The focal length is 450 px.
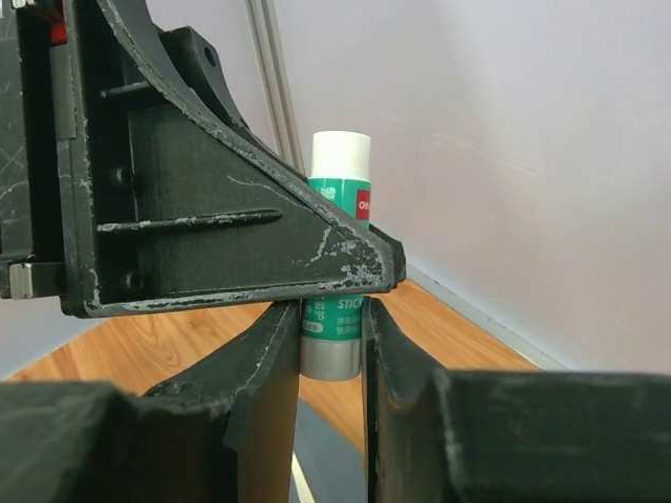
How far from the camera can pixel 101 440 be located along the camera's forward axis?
0.123 ft

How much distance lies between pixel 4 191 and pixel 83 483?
11.8 centimetres

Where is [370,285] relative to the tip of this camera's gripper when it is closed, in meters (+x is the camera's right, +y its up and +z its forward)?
(0.011, 0.008, -0.028)

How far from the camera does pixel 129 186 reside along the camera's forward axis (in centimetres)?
13.2

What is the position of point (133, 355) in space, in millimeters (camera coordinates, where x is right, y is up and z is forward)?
(-284, -147, 642)

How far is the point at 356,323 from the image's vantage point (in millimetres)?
132

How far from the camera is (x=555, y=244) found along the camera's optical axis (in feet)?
1.58

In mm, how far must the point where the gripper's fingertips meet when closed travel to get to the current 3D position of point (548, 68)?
359

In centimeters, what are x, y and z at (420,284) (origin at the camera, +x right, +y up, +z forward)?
(13.2, -5.1, 68.9)

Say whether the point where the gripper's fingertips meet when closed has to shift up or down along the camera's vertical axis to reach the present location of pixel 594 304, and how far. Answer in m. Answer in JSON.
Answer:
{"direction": "down", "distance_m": 0.041}

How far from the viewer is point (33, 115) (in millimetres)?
125

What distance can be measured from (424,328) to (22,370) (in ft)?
1.86

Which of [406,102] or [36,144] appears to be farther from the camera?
[406,102]

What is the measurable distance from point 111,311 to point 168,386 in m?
0.06

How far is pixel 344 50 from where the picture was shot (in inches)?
23.42

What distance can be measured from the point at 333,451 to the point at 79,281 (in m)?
0.45

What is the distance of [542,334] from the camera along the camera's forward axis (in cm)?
57.0

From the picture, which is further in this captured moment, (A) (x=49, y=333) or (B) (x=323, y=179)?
(A) (x=49, y=333)

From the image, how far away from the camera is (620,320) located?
46.4 centimetres

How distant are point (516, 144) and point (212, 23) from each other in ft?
1.51

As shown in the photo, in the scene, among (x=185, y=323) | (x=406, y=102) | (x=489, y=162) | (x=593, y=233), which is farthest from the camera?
(x=185, y=323)

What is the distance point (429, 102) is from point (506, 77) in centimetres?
10.9

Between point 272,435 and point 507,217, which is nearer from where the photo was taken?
point 272,435

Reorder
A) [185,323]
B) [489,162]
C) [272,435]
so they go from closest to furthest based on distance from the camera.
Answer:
[272,435], [489,162], [185,323]

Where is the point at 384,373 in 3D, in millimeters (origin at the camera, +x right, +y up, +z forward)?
(9, -22, 81)

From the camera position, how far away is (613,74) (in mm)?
353

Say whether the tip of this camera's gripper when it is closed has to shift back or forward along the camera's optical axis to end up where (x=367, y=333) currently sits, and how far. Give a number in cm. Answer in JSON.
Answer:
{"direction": "back", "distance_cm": 4.0}
